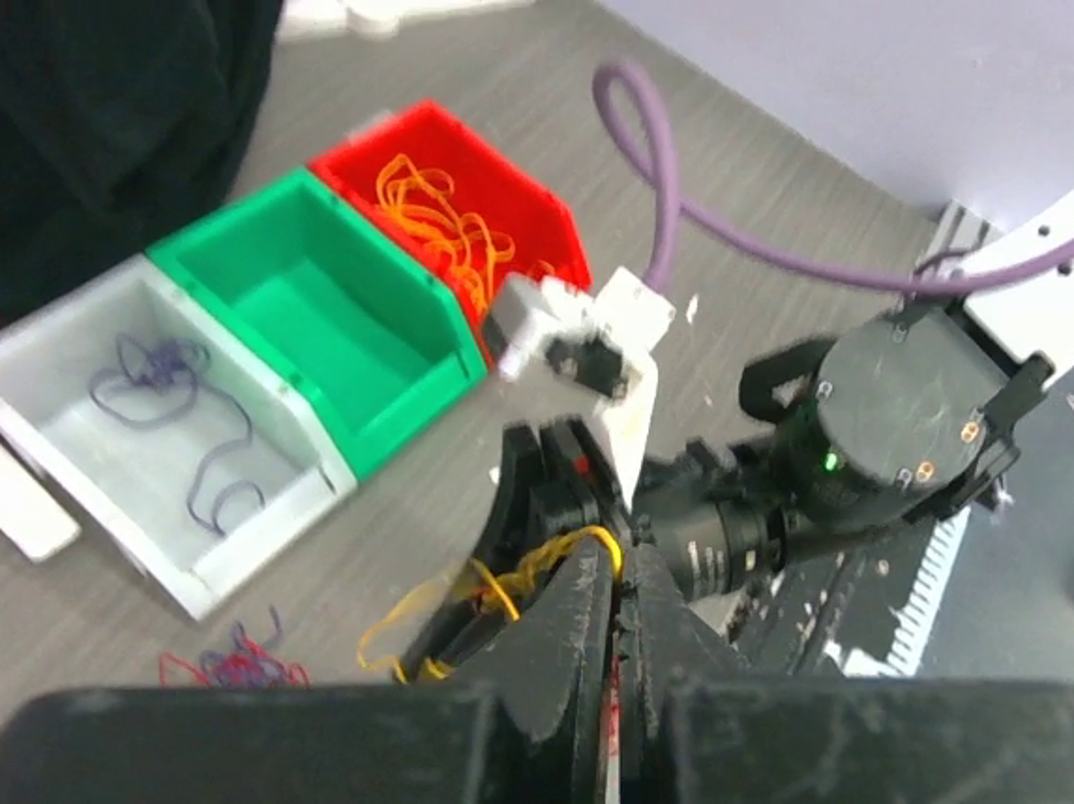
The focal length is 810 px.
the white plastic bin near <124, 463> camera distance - 0.498 m
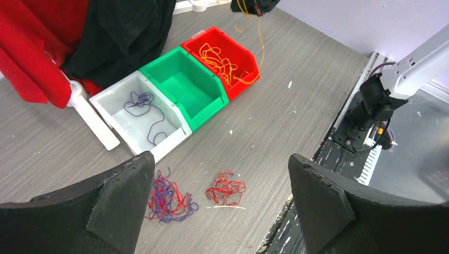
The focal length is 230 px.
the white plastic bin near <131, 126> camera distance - 0.525 m
